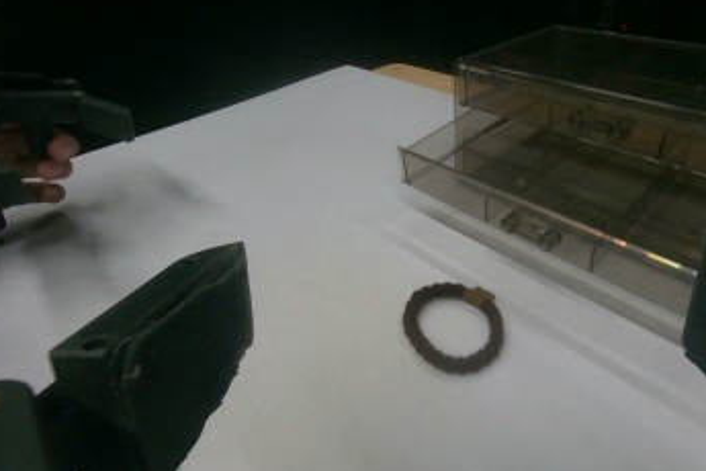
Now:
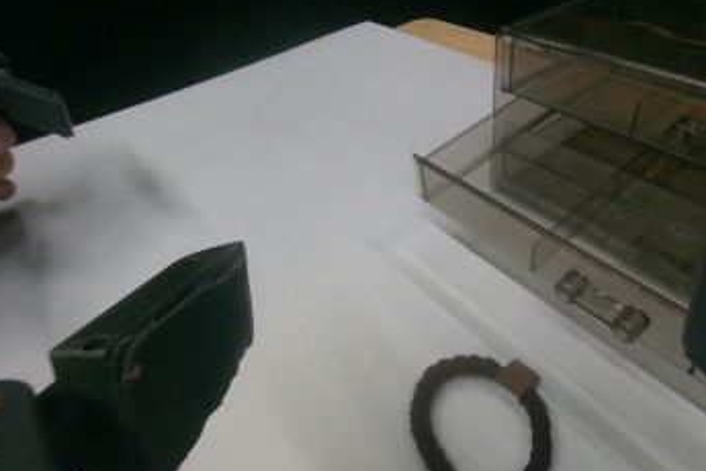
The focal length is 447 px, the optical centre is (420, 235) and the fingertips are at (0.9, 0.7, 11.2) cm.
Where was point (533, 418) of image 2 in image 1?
[490, 318]
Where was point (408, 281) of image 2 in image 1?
[394, 244]
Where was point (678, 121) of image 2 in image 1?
[575, 113]
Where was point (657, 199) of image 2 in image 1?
[571, 173]
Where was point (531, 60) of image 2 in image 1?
[480, 81]
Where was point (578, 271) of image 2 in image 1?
[516, 212]
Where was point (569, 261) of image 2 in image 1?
[510, 205]
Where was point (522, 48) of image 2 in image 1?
[473, 72]
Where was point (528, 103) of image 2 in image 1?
[481, 112]
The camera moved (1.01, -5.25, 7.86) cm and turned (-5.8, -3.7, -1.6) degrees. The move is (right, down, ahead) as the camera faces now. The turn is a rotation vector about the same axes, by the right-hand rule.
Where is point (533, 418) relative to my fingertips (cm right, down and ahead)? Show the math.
In image 1: (490, 318)
Lens distortion: small
Without the rotation = (490, 318) rotated by (5.8, 3.7, 1.6) degrees = (517, 275)
Shift in y = 275 - 418 = -143 px
Pixels from centre = 275 - 235 = 40 px
Depth = (focal length * move down - pixels from centre * move ahead) / shift = (447 * (-5.25) - 40 * 7.86) / (-143) = (-2346.75 - 314.4) / (-143) = -2661.15 / (-143) = 18.6 cm
Right of the camera = (x - centre x) * depth / focal length = (533 - 420) * 18.6 / 447 = 4.7 cm
Down from the camera = (y - centre y) * depth / focal length = (418 - 235) * 18.6 / 447 = 7.6 cm
Offset = (right, down, depth) - fingertips = (4.7, 7.6, 18.6) - (0.9, 0.7, 11.2) = (3.8, 6.9, 7.4) cm
Would the fingertips close on that exact spot? no
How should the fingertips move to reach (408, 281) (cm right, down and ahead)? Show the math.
In image 1: (394, 244)
Lens distortion: small
Without the rotation = (394, 244) rotated by (5.8, 3.7, 1.6) degrees = (423, 198)
Shift in y = 198 - 281 = -83 px
Pixels from centre = 198 - 235 = -37 px
Depth = (focal length * move down - pixels from centre * move ahead) / shift = (447 * (-5.25) - (-37) * 7.86) / (-83) = (-2346.75 - (-290.82)) / (-83) = -2055.93 / (-83) = 24.8 cm
Right of the camera = (x - centre x) * depth / focal length = (408 - 420) * 24.8 / 447 = -0.7 cm
Down from the camera = (y - centre y) * depth / focal length = (281 - 235) * 24.8 / 447 = 2.6 cm
Offset = (right, down, depth) - fingertips = (-0.7, 2.6, 24.8) - (0.9, 0.7, 11.2) = (-1.6, 1.9, 13.6) cm
Would the fingertips close on that exact spot? no
